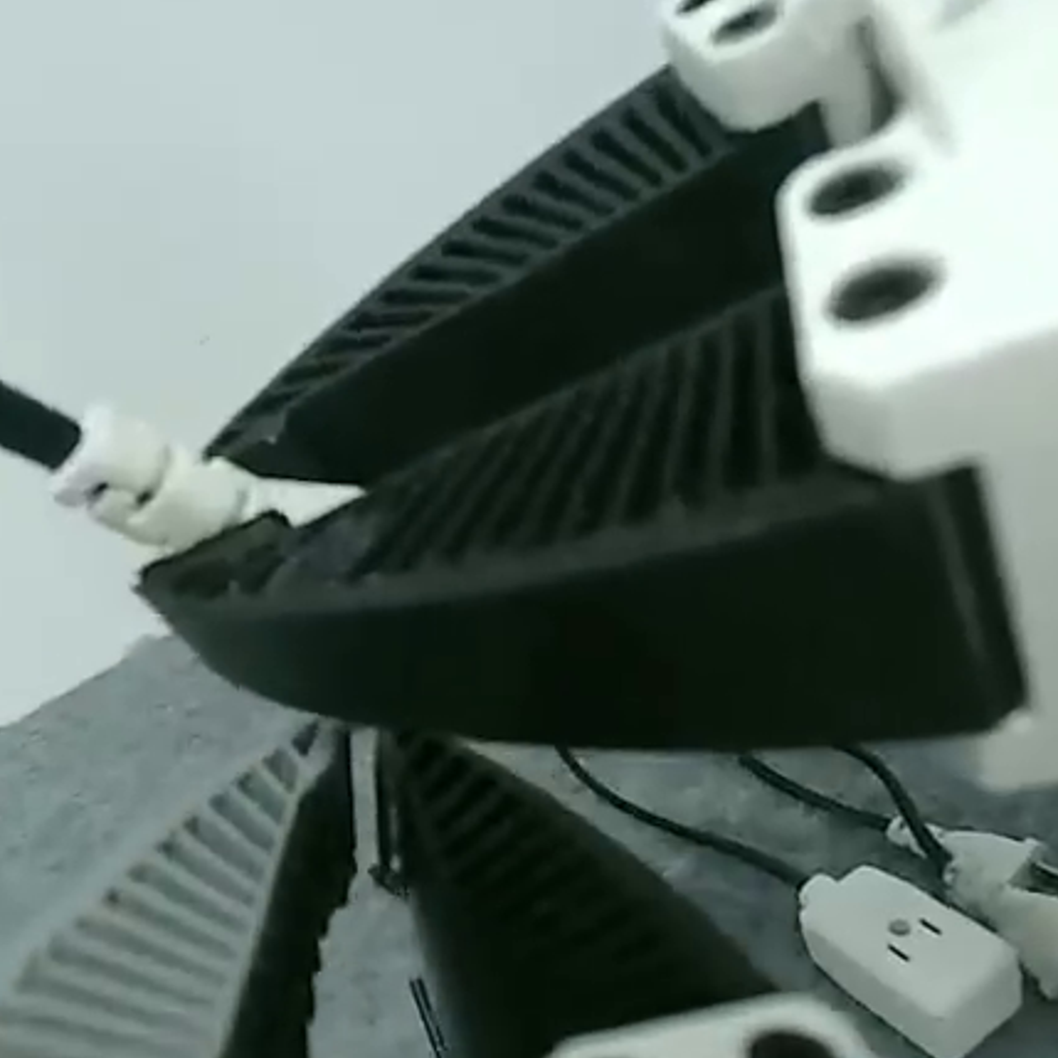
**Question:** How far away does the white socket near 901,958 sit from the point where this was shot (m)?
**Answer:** 0.287 meters

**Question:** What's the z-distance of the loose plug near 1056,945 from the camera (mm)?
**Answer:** 288 millimeters

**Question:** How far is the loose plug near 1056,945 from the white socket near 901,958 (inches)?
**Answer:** 1.6 inches

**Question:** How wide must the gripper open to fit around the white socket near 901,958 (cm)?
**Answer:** 3.4 centimeters

